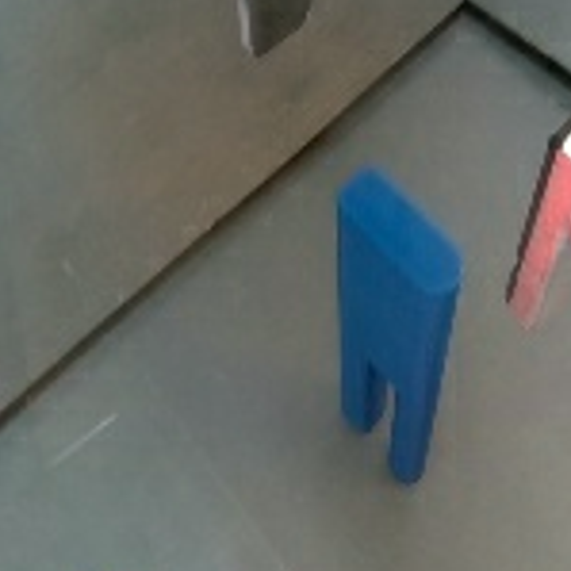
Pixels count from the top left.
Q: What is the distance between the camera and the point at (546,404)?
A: about 24.4 centimeters
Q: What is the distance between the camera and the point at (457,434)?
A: about 24.1 centimeters
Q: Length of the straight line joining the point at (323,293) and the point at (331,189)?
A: about 4.8 centimeters
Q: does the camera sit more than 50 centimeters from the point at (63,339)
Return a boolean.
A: false
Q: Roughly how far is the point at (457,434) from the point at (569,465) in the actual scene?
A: about 4.5 centimeters
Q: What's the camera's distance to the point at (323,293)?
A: about 27.8 centimeters
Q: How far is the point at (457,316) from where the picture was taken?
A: about 26.6 centimeters
